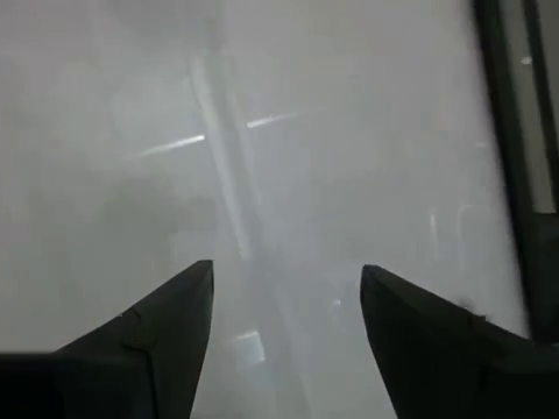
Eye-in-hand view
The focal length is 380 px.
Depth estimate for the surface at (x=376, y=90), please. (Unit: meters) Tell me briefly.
About 0.389 metres from the camera.
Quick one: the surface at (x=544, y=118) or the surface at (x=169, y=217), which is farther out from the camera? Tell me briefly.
I'd go with the surface at (x=544, y=118).
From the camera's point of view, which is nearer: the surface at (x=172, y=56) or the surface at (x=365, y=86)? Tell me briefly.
Going with the surface at (x=172, y=56).
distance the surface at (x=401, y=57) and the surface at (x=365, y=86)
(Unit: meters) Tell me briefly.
I'd say 0.052 metres.
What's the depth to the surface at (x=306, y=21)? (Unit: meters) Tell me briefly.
0.362 metres or so.
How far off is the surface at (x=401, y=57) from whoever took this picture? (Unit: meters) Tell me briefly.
The camera is 0.396 metres from the surface at (x=401, y=57).
